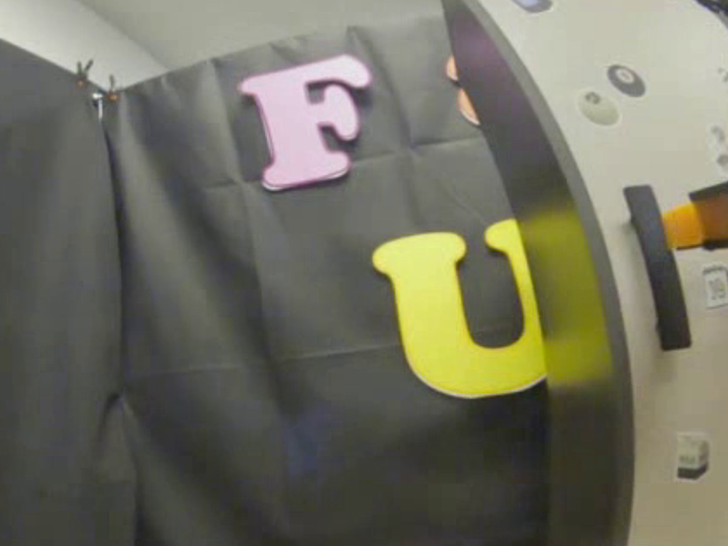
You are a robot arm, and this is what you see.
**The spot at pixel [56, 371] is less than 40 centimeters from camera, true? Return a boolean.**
false

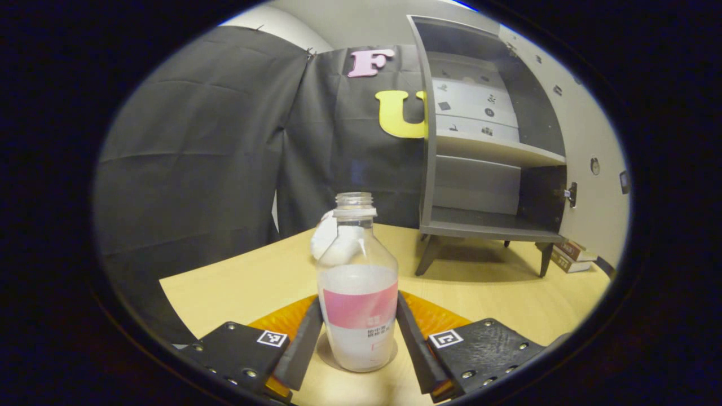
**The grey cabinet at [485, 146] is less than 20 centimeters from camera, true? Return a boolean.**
false

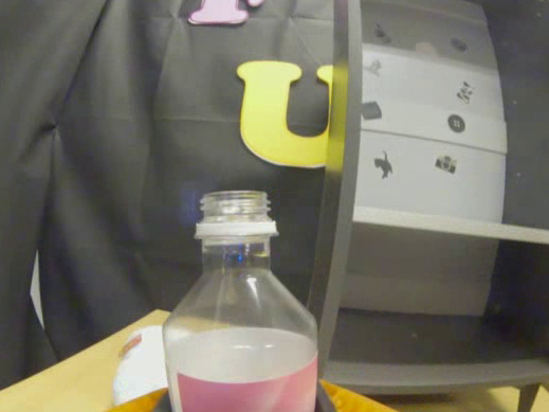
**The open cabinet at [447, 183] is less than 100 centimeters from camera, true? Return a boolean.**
true

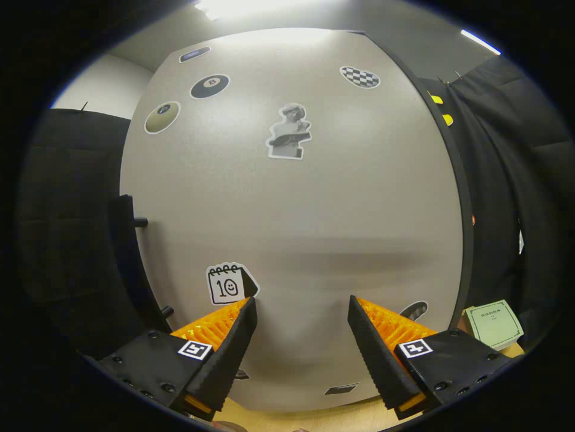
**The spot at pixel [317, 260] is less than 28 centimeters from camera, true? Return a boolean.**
true

